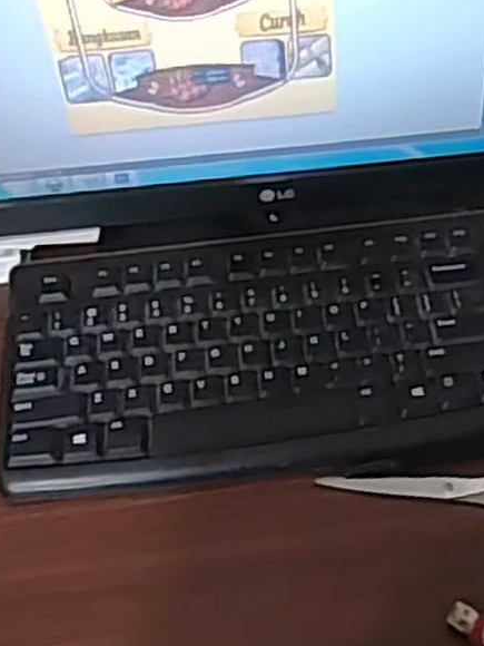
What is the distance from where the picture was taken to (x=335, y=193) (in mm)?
590

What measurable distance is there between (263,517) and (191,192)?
8.74 inches

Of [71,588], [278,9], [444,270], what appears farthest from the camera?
[444,270]

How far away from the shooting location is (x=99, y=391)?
1.677 feet

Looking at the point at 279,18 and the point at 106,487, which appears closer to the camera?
the point at 279,18

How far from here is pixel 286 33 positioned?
1.429ft

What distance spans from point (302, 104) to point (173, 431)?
0.193 meters

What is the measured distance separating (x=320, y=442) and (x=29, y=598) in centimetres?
16.8

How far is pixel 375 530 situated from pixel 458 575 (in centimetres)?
4.8

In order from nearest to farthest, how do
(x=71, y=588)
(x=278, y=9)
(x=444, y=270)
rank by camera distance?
(x=278, y=9), (x=71, y=588), (x=444, y=270)

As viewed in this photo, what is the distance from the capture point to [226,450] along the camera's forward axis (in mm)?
495

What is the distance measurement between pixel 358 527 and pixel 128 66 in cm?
26.6

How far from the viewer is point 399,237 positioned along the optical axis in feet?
1.802

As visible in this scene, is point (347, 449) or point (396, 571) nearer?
point (396, 571)

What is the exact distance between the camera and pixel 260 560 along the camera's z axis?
0.459 metres

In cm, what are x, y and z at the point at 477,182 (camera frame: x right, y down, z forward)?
(16.7, -9.9, 60.0)

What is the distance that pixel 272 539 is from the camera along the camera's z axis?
46.8 cm

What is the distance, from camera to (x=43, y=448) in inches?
19.56

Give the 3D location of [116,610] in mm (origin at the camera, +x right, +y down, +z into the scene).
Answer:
(-60, 142, 458)

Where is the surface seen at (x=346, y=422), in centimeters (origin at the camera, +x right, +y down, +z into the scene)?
(5.9, 5.5, 49.2)

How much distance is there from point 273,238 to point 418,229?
94mm

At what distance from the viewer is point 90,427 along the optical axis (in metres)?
0.499
